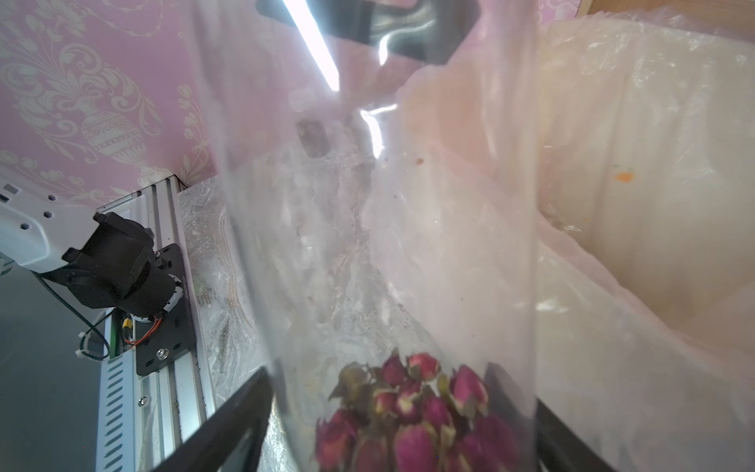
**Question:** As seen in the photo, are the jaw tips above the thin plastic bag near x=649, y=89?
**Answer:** No.

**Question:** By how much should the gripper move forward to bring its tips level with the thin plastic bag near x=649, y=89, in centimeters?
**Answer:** The axial distance from the jaws to the thin plastic bag near x=649, y=89 is 15.7 centimeters.

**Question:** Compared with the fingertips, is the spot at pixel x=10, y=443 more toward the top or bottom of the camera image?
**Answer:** The spot at pixel x=10, y=443 is nearer the bottom of the camera image than the fingertips.

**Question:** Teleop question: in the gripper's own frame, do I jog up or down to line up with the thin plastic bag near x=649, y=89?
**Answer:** In the end effector's frame, the vertical direction toward the thin plastic bag near x=649, y=89 is up.

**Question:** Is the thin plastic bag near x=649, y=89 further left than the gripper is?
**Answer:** No.

